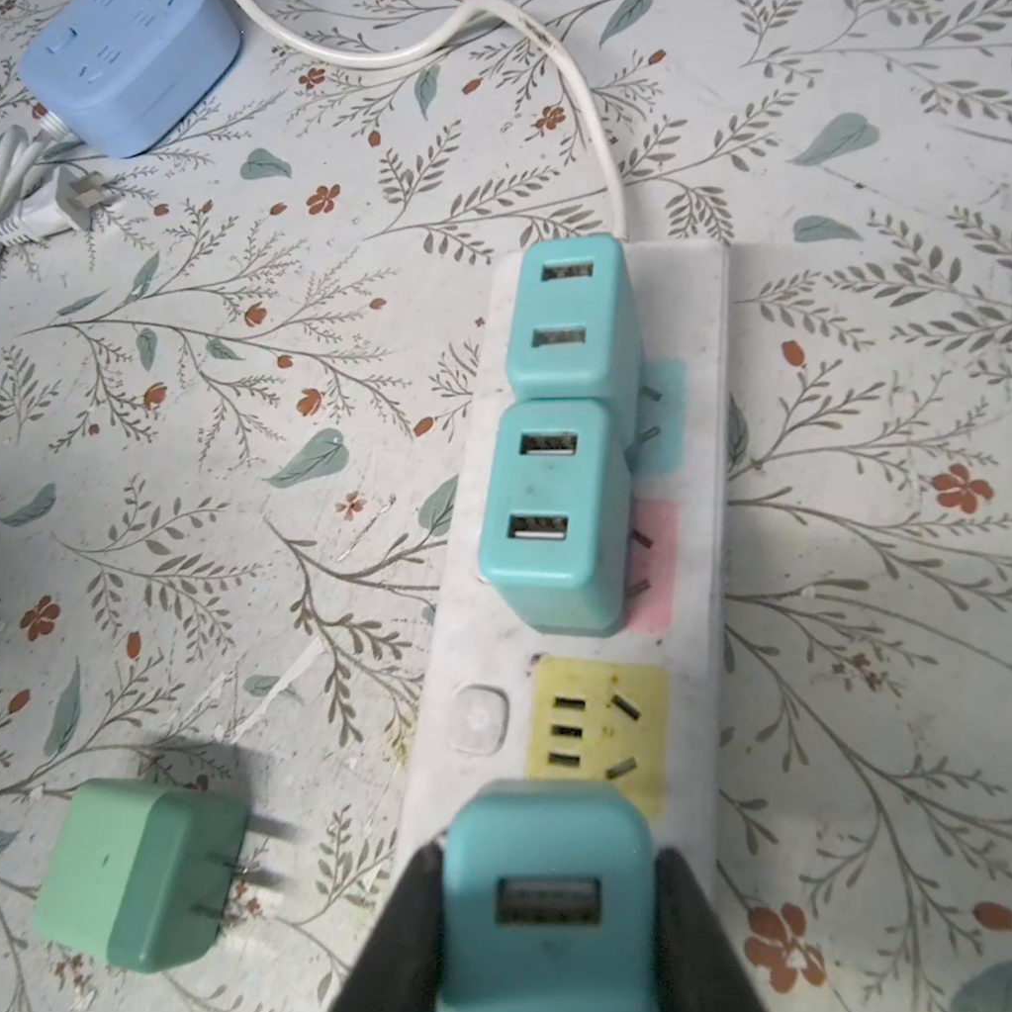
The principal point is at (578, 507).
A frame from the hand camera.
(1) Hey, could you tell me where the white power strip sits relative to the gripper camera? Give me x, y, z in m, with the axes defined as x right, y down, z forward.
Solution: (0.038, 0.010, 0.176)
